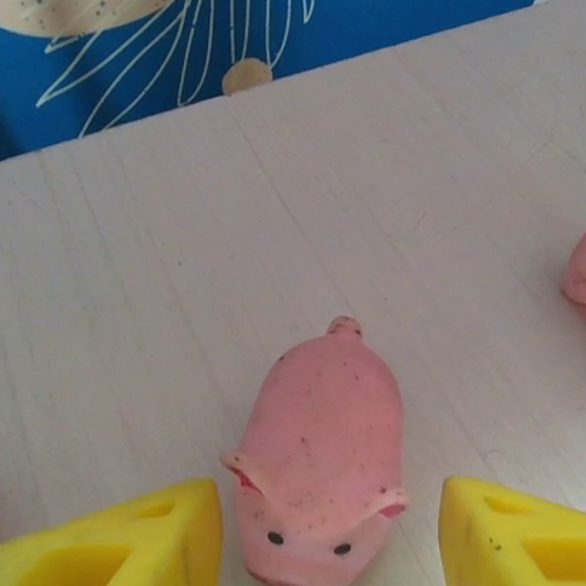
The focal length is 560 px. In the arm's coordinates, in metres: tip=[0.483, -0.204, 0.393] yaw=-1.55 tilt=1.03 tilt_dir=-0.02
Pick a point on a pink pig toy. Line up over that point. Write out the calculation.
Pink pig toy: pixel (321, 441)
Going straight down, the gripper lands at: (331, 506)
Gap right in the picture ≈ -0.002 m
Gap up in the picture ≈ 0.010 m
Picture right, in the arm's axes = (cos(yaw), sin(yaw)) = (cos(-1.55), sin(-1.55)) = (0.021, -1.000)
Picture up, in the arm's axes = (-sin(yaw), cos(yaw)) = (1.000, 0.021)
Move = gap right * picture right + gap up * picture up = -0.002 * (0.021, -1.000) + 0.010 * (1.000, 0.021) = (0.010, 0.002) m
Target = tip + move = (0.483, -0.204) + (0.010, 0.002) = (0.493, -0.202) m
Length of the move = sqrt(0.010^2 + 0.002^2) = 0.010 m
Lined up to begin with (within 0.02 m)? 0.010 < 0.02, so yes
